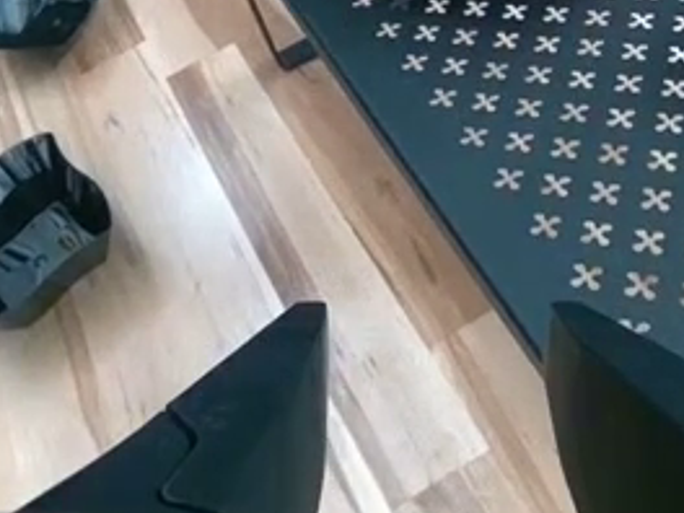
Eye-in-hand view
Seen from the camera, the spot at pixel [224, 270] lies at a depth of 39.7 centimetres.
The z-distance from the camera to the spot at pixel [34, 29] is 50.0 centimetres.
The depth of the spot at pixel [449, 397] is 33.7 centimetres.
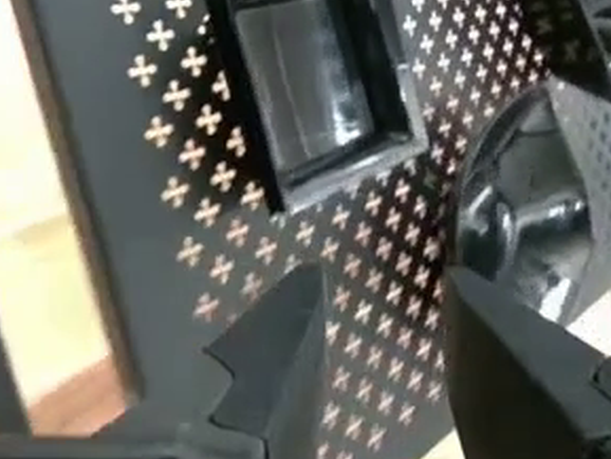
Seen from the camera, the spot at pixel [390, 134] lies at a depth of 21.3 centimetres.
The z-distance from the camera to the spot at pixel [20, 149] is 30.4 centimetres.
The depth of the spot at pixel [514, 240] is 24.5 centimetres.
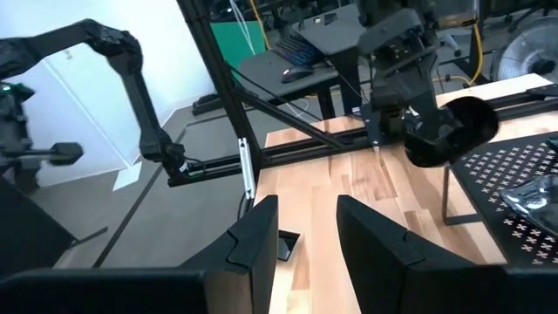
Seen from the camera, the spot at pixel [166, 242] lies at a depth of 185.2 centimetres.
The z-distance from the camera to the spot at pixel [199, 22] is 56.0 centimetres.
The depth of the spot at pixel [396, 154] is 66.3 centimetres.
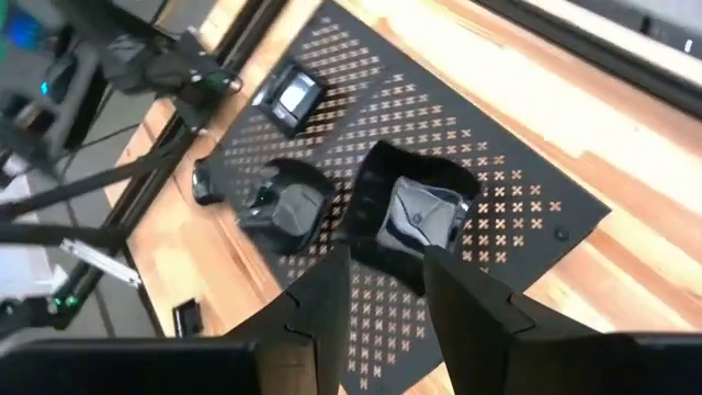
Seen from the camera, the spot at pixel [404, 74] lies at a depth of 29.9 centimetres.
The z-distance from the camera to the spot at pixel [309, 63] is 35.6 centimetres.
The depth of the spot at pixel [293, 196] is 30.8 centimetres.
